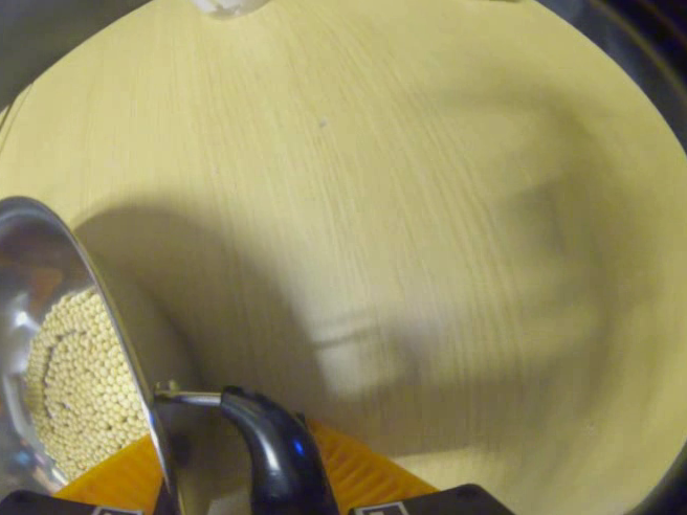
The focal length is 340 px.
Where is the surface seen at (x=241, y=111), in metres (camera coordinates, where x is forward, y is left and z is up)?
(0.177, 0.054, 0.101)

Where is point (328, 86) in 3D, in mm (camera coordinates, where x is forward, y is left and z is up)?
(170, 1, 110)

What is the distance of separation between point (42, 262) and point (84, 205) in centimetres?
6.2

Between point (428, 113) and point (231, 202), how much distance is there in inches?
4.64

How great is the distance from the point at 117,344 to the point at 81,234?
0.333 ft

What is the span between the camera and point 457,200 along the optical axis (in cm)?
14.8

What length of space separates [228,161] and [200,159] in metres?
0.020

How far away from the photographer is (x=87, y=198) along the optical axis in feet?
0.628

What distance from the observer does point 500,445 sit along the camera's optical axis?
123mm

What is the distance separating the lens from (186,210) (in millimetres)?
172

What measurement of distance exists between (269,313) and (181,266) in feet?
0.195

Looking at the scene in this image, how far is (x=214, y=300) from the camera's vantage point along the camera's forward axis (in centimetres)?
15.9

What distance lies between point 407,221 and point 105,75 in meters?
0.312

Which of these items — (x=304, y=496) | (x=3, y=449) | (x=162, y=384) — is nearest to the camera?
(x=304, y=496)

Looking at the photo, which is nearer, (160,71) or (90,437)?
(90,437)

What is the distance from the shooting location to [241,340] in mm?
153

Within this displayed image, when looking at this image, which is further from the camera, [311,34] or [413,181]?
[311,34]

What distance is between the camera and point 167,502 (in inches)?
2.38

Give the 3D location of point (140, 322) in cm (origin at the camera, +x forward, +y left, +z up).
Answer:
(10.3, 7.2, -2.7)

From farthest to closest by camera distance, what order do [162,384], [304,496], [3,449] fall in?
[3,449] > [162,384] > [304,496]

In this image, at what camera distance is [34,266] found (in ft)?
0.503

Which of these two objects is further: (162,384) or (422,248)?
(422,248)

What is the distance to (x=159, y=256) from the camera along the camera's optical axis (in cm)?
17.0
